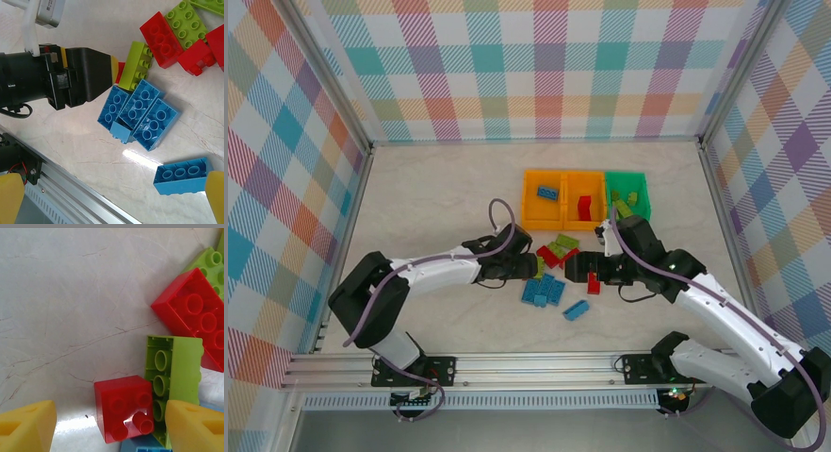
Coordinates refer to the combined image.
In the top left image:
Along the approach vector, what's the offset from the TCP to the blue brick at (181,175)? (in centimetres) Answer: 8.8 centimetres
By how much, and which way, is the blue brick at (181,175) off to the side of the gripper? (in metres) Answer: right by 0.079 metres
